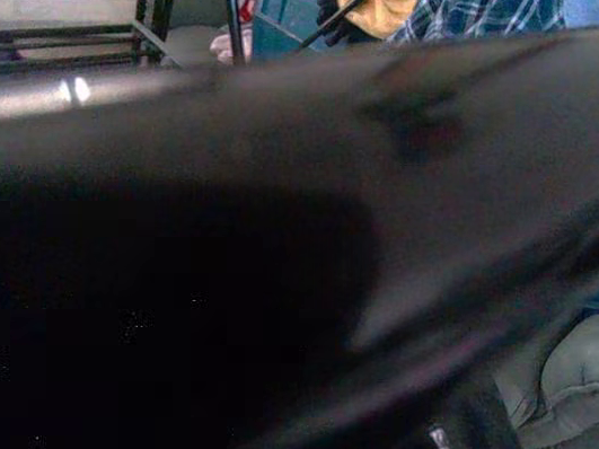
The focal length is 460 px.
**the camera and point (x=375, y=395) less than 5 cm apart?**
no

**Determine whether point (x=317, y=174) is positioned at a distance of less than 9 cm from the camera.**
yes

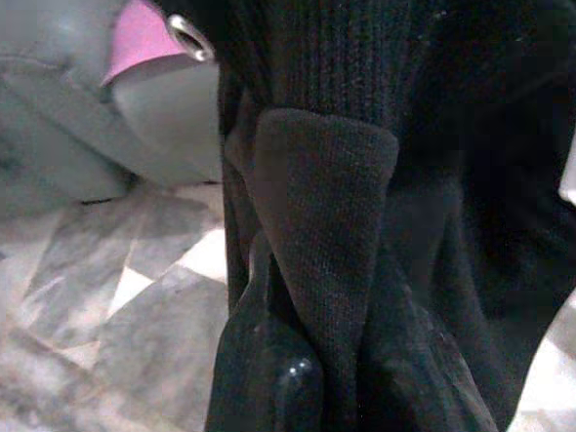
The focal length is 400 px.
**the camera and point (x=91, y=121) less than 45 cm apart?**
no

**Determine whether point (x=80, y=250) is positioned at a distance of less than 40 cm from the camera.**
no

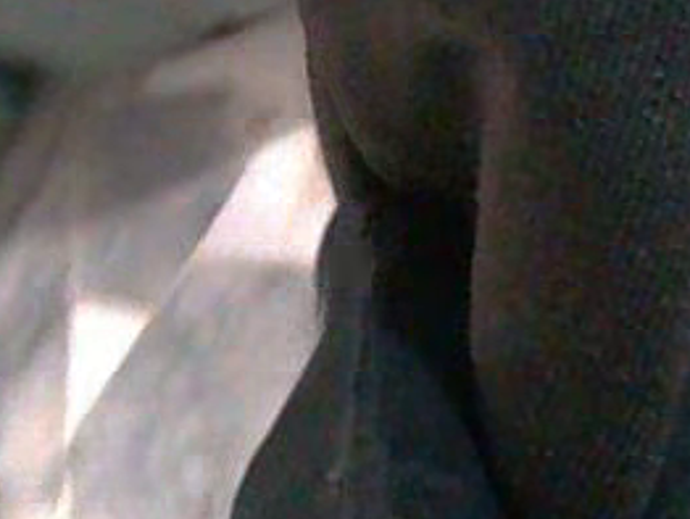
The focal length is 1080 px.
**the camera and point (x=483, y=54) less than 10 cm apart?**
yes

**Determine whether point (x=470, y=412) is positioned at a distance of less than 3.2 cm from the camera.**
no

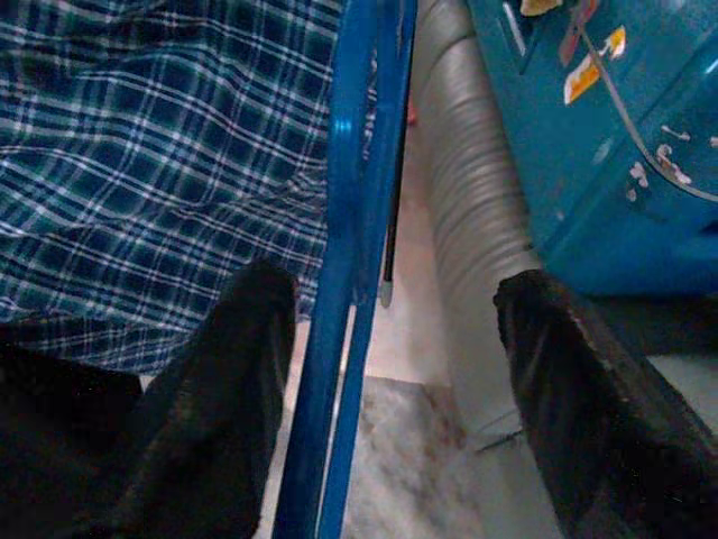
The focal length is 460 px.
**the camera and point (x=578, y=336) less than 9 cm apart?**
yes

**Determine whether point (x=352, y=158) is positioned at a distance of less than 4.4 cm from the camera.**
no

